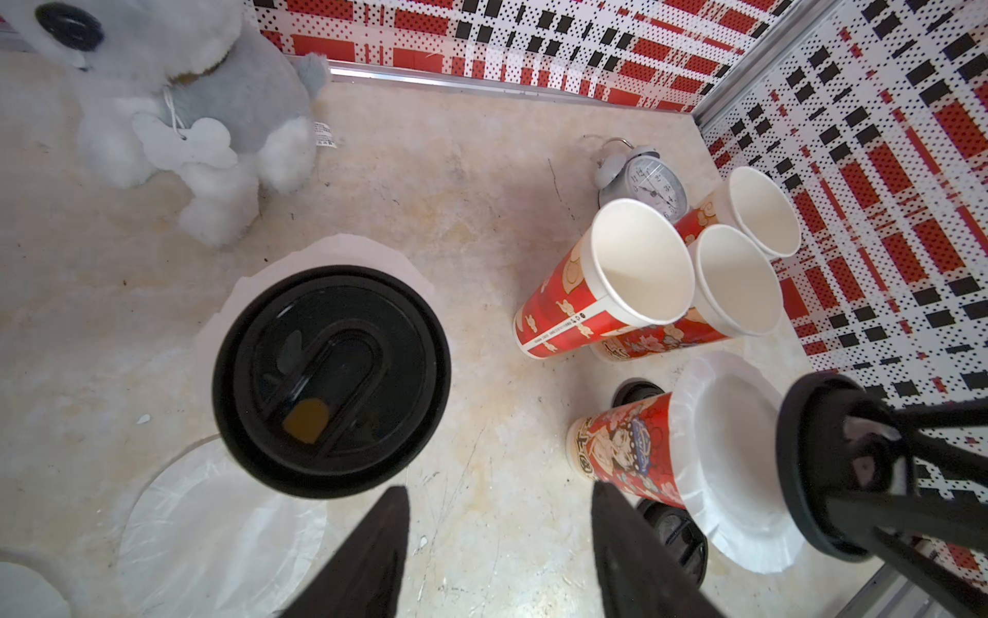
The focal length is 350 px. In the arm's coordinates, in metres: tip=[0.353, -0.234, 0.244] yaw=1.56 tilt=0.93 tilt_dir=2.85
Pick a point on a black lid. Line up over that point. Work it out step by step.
Black lid: at (331, 376)
Where the gripper would land: (403, 479)
Gap right in the image ≈ -0.051 m
Gap up in the image ≈ 0.038 m
Image right, in the arm's axes = (cos(yaw), sin(yaw)) = (cos(1.56), sin(1.56)) = (0.011, 1.000)
Image up, in the arm's axes = (-sin(yaw), cos(yaw)) = (-1.000, 0.011)
Move = gap right × image right + gap up × image up = -0.051 × (0.011, 1.000) + 0.038 × (-1.000, 0.011) = (-0.039, -0.051) m
Goal = tip + move = (0.353, -0.234) + (-0.039, -0.051) = (0.314, -0.285) m
Length of the move = √((-0.039)² + (-0.051)²) = 0.064 m
Lined up to begin with (within 0.02 m)? 0.064 ≥ 0.02, so no
